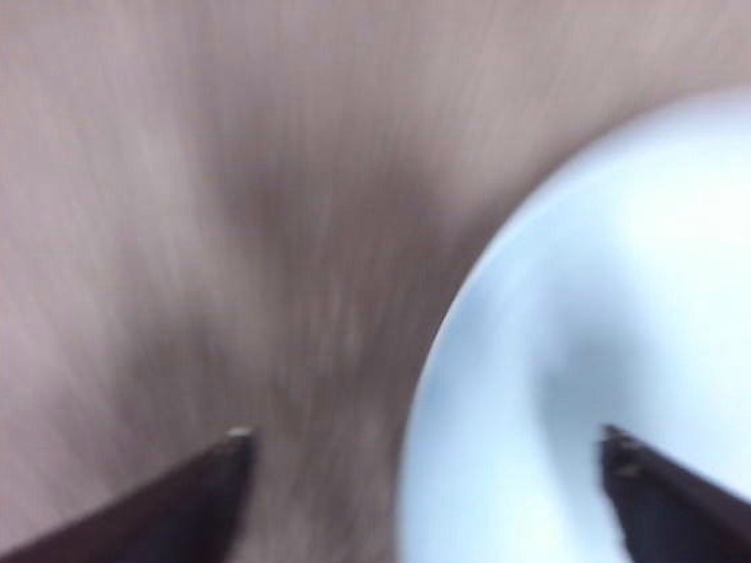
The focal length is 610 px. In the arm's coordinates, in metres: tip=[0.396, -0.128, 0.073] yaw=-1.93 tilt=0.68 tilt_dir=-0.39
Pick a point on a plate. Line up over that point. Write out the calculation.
Plate: pixel (661, 338)
Where the gripper would land: (424, 466)
Offset right in the image: about 0.073 m
Offset up in the image: about 0.039 m
Image right, in the arm's axes = (cos(yaw), sin(yaw)) = (cos(-1.93), sin(-1.93)) = (-0.352, -0.936)
Image up, in the arm's axes = (-sin(yaw), cos(yaw)) = (0.936, -0.352)
Move = offset right * image right + offset up * image up = 0.073 * (-0.352, -0.936) + 0.039 * (0.936, -0.352) = (0.011, -0.082) m
New position = tip + move = (0.396, -0.128) + (0.011, -0.082) = (0.407, -0.210) m
Length of the move = sqrt(0.011^2 + (-0.082)^2) = 0.083 m
Lined up to begin with (within 0.02 m)? 0.083 >= 0.02, so no
